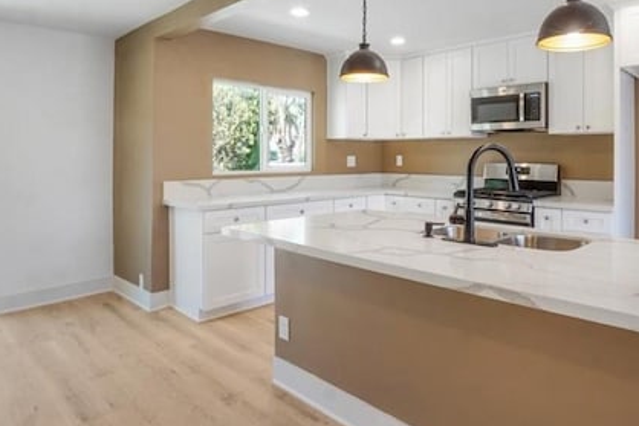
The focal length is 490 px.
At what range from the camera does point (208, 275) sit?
13.3ft

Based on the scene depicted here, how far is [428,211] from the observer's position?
16.2 ft

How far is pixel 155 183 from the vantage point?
435 cm

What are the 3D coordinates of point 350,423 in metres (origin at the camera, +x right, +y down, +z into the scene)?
(0.16, 1.01, 2.35)

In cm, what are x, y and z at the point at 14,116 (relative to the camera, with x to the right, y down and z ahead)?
(-252, -81, 447)

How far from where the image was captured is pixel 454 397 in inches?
74.1

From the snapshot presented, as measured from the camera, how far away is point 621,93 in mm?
3406

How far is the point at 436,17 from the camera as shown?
382 cm

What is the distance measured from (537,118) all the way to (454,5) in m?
1.27

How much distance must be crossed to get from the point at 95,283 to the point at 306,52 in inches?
123

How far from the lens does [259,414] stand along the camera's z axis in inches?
101

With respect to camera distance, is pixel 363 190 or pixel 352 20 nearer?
pixel 352 20

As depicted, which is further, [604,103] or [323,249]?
[604,103]

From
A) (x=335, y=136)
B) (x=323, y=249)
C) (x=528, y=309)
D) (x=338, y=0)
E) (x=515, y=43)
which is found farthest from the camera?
(x=335, y=136)

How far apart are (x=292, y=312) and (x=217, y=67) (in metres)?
2.82

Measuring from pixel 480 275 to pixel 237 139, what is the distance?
377 cm

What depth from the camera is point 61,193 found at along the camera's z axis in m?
4.74

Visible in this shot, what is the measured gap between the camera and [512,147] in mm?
4688

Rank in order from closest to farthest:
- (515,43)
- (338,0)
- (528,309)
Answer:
(528,309) < (338,0) < (515,43)

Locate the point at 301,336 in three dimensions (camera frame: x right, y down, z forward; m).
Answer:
(-0.08, 0.66, 2.67)

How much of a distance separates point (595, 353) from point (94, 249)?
4.60 m

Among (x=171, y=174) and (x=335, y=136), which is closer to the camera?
(x=171, y=174)

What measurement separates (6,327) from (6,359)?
0.75 m
